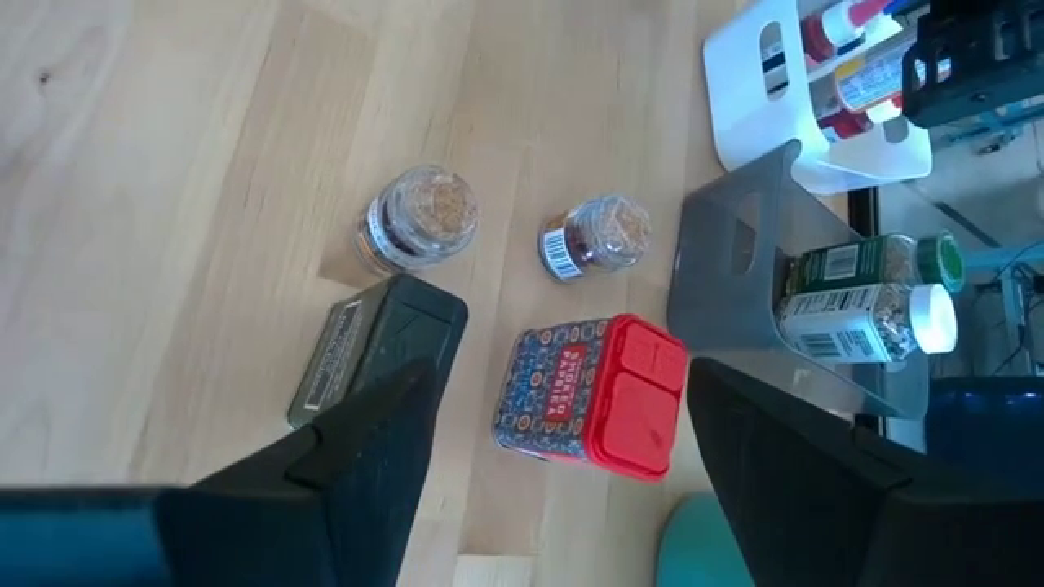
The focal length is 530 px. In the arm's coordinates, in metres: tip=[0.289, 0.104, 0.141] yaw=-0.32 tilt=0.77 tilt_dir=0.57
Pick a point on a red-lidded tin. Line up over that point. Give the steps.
Red-lidded tin: pixel (596, 374)
Spot straight below the gripper: (360, 392)
Error right in the image: about 0.081 m
Error up in the image: about 0.008 m
Image right, in the arm's axes = (cos(yaw), sin(yaw)) = (cos(-0.32), sin(-0.32)) = (0.949, -0.315)
Image up, in the arm's axes = (-sin(yaw), cos(yaw)) = (0.315, 0.949)
Move = error right * image right + error up * image up = 0.081 * (0.949, -0.315) + 0.008 * (0.315, 0.949) = (0.079, -0.018) m
New position = tip + move = (0.289, 0.104) + (0.079, -0.018) = (0.368, 0.086) m
Length of the move = sqrt(0.079^2 + (-0.018)^2) = 0.081 m
Already lined up (within 0.02 m)? 0.081 >= 0.02, so no
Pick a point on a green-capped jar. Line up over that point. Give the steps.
Green-capped jar: pixel (889, 258)
Spot straight below the gripper: (360, 392)
Error right in the image: about 0.351 m
Error up in the image: about 0.098 m
Image right, in the arm's axes = (cos(yaw), sin(yaw)) = (cos(-0.32), sin(-0.32)) = (0.949, -0.315)
Image up, in the arm's axes = (-sin(yaw), cos(yaw)) = (0.315, 0.949)
Move = error right * image right + error up * image up = 0.351 * (0.949, -0.315) + 0.098 * (0.315, 0.949) = (0.364, -0.018) m
New position = tip + move = (0.289, 0.104) + (0.364, -0.018) = (0.653, 0.086) m
Length of the move = sqrt(0.364^2 + (-0.018)^2) = 0.364 m
Already lined up (within 0.02 m)? 0.364 >= 0.02, so no
